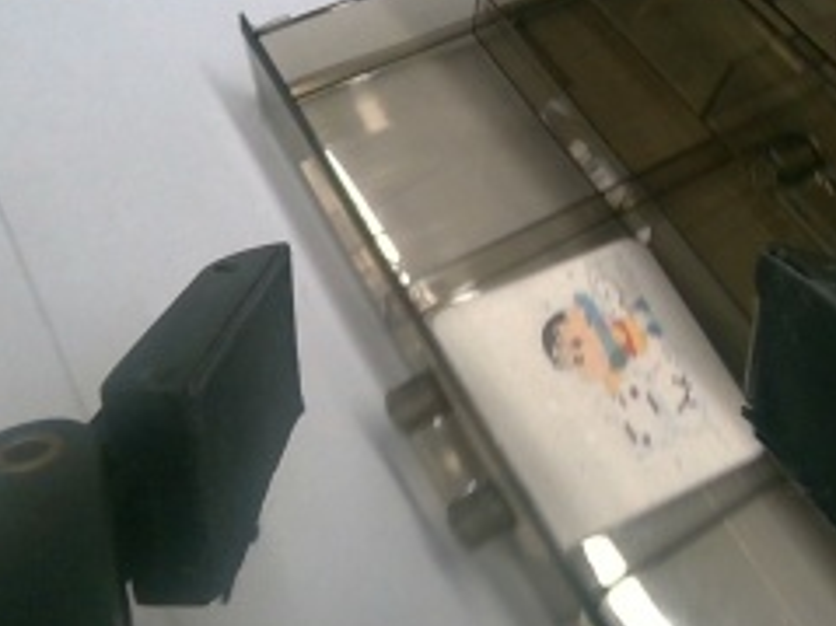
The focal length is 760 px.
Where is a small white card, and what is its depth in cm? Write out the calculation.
Location: (596, 375)
Endpoints: (543, 274), (657, 503)
Apparent size = √((657 - 543)² + (503 - 274)²) = 256 px
Real size ≈ 5.5 cm
Depth = focal length · real size / apparent size = 760 · 5.5 / 256 = 16.3 cm
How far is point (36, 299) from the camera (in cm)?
17.3
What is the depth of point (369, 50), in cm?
20.6
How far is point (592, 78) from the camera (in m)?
0.200
